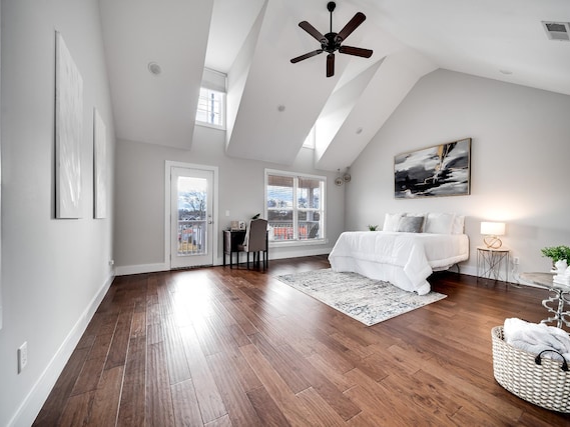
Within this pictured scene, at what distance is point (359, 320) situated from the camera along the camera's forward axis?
7.67 feet

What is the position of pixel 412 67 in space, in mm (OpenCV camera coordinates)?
(2583, -2956, 4710)

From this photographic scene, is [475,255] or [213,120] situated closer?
[475,255]

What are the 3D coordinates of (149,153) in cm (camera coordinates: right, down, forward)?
(-250, -112, 455)

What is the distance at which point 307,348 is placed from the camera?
1875 mm

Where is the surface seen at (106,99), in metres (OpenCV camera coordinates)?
(-2.47, -1.59, 3.42)

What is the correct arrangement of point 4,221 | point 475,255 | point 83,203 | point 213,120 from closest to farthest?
point 4,221 → point 83,203 → point 475,255 → point 213,120

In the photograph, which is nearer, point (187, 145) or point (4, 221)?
point (4, 221)

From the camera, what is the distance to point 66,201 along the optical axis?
1.73 meters

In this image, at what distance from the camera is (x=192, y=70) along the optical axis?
145 inches

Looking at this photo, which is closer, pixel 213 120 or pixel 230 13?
pixel 230 13

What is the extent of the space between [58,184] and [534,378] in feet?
10.0

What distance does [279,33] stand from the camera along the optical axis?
3.56 m

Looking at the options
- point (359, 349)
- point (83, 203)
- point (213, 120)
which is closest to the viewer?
point (359, 349)

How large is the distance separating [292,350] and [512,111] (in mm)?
4952

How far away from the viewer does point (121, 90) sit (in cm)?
377

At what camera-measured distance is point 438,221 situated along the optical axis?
441 centimetres

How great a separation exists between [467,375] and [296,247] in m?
4.77

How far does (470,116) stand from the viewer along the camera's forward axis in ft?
13.9

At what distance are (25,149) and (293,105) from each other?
414cm

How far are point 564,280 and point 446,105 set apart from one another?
397cm

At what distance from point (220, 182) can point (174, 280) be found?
2.19 meters

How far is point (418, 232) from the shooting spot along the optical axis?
4472mm
